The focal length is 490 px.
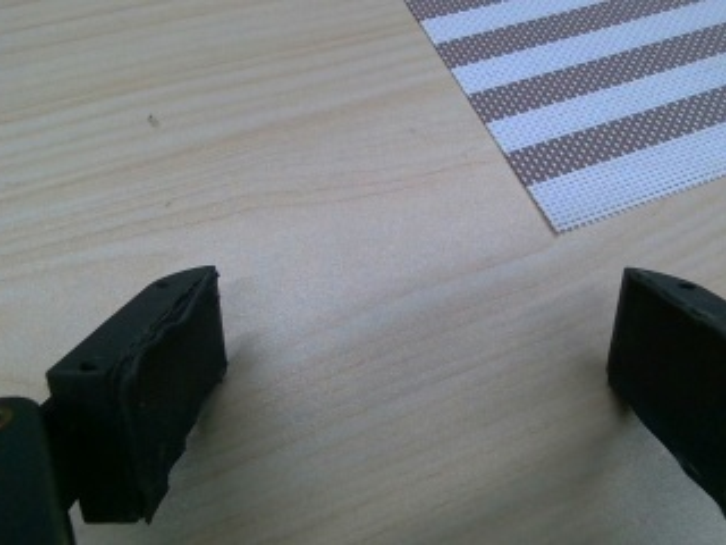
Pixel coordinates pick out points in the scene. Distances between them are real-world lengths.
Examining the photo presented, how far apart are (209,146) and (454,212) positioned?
0.07 metres

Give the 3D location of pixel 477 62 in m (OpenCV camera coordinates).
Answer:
(0.034, -0.062, 0.145)

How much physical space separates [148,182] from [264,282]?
0.142 feet

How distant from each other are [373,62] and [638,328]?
10.6 centimetres

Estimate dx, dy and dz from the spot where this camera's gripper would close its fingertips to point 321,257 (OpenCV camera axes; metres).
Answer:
(-0.023, -0.011, 0.003)

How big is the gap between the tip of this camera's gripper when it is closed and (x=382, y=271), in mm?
11

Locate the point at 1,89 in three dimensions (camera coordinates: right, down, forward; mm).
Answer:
(-104, -53, 144)

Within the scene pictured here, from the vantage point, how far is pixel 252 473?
9.5 centimetres

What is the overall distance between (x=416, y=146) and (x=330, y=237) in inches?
1.40

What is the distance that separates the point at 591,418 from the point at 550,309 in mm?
24

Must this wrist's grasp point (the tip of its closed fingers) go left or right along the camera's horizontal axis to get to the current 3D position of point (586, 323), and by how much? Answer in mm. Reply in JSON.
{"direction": "right", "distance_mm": 36}

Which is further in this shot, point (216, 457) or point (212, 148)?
point (212, 148)

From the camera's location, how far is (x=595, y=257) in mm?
114

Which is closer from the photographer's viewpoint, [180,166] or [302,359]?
[302,359]

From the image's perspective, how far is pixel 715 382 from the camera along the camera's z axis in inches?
2.57

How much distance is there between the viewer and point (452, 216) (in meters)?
0.12

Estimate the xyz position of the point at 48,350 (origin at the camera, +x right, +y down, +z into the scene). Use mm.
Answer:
(-68, 17, 107)

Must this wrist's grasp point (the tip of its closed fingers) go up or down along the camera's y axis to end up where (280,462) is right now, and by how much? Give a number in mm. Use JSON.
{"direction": "down", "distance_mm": 29}

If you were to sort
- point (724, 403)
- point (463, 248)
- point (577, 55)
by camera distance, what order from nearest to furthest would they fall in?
point (724, 403), point (463, 248), point (577, 55)

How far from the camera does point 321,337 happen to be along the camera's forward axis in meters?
0.11

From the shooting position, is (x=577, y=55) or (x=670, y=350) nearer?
(x=670, y=350)

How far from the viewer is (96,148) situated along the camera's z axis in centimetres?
13.3

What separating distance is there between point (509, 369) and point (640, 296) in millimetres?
32

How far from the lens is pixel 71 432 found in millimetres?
64

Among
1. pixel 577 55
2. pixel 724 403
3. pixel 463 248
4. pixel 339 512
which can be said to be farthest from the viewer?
pixel 577 55

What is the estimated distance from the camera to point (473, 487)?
0.304ft

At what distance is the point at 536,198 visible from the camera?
12.2 centimetres
